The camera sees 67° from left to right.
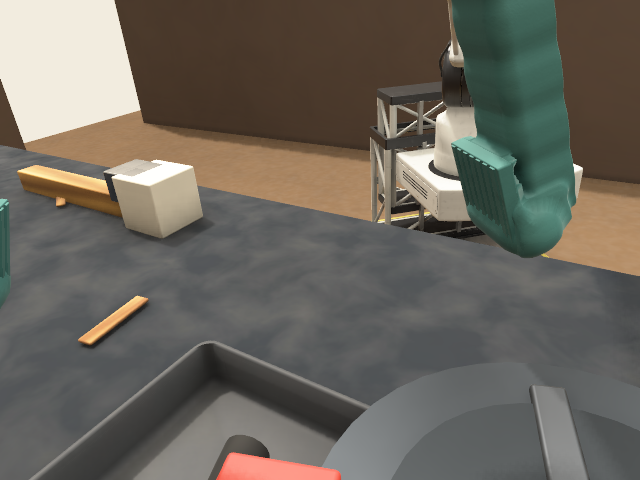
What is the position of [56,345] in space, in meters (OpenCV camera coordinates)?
(-0.193, 0.077, 0.355)

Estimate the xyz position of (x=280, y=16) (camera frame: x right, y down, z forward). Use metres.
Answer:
(-0.257, -1.455, 3.146)

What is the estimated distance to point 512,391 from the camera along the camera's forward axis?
0.199 metres

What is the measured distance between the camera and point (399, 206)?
141.1 centimetres

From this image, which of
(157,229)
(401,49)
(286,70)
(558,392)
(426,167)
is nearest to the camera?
(558,392)

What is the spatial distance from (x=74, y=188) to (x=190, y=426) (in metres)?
0.415

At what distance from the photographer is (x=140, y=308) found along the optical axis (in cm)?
39.0

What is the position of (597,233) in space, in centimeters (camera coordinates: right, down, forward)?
(116.4, -2.7, 202.7)

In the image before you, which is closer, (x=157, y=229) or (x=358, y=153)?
(x=157, y=229)

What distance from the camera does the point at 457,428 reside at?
18.3 cm

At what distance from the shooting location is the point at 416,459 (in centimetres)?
17.3

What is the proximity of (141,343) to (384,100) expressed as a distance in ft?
3.631

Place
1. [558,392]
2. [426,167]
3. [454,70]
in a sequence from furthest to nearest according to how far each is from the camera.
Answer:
[426,167] → [454,70] → [558,392]

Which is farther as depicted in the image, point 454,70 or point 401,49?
point 401,49

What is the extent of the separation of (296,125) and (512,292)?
3.212 m

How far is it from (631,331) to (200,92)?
153.04 inches

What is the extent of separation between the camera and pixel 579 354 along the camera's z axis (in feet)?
1.017

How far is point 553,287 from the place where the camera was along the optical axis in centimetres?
37.6

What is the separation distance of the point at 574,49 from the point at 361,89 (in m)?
1.204

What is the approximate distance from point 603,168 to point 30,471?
2.808 meters

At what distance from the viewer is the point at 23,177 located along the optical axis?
64.3 centimetres

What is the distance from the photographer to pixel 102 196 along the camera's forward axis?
1.821ft
